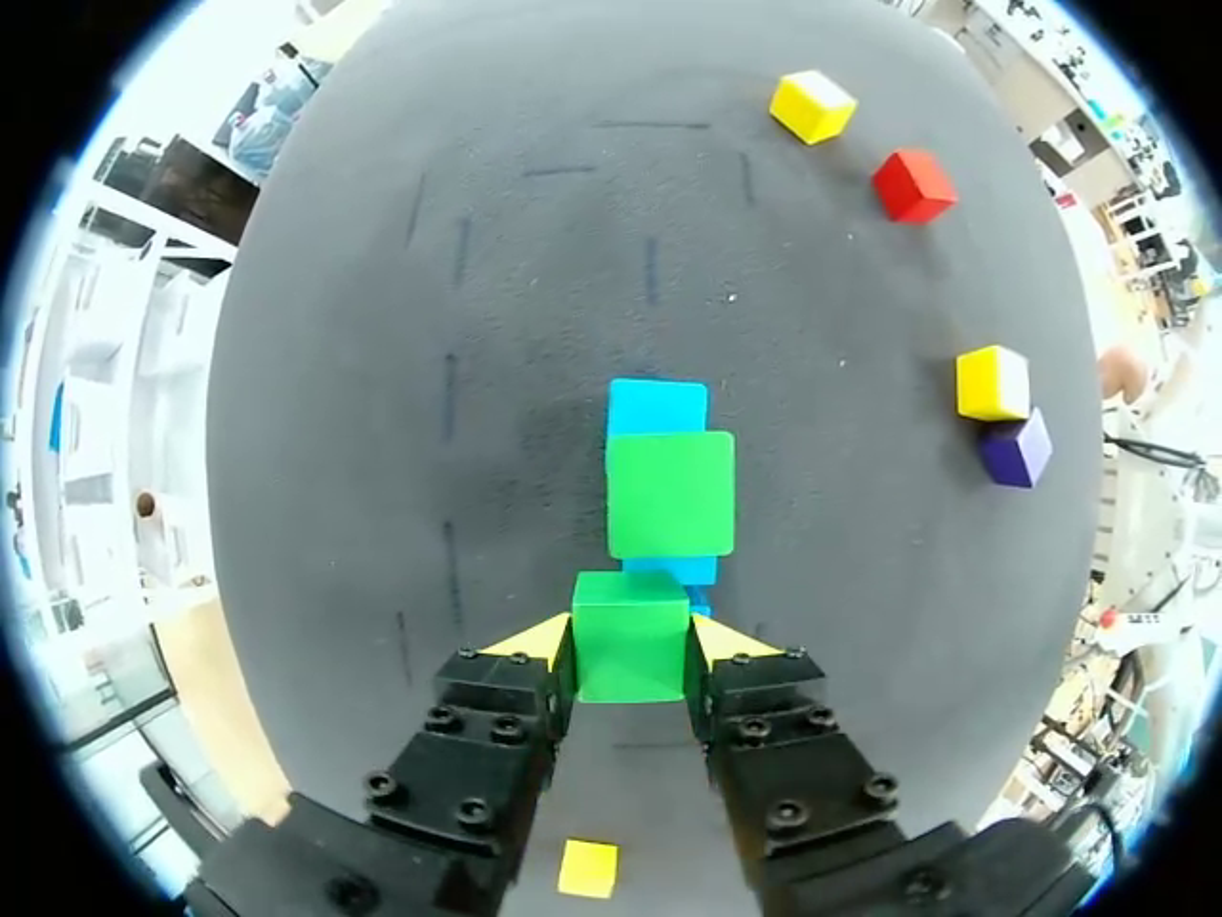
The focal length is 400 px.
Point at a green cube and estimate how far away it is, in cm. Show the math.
Pixel: (669, 482)
Opposite edges: (608, 495), (734, 495)
Apparent size = 734 − 608 = 126 px
True size ≈ 3.0 cm
Depth = focal length × true size ÷ apparent size = 400 × 3.0 ÷ 126 = 9.5 cm
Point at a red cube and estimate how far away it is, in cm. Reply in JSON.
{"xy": [913, 190], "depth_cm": 12.0}
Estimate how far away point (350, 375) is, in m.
0.16
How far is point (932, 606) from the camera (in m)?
0.15
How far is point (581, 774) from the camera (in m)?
0.16
